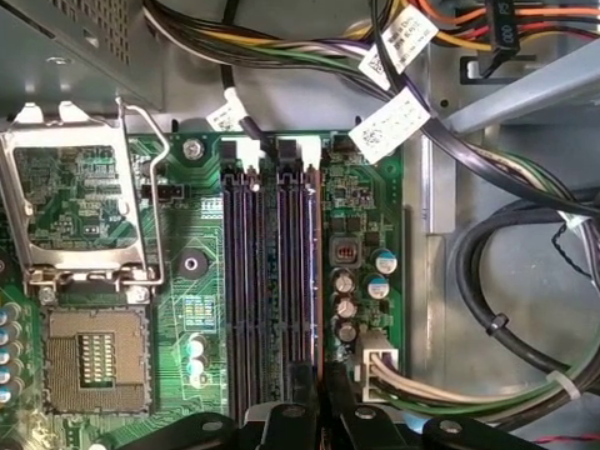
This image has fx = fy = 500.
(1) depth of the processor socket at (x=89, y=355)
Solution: Maybe 190 millimetres.
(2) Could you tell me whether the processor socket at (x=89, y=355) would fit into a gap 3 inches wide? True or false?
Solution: true
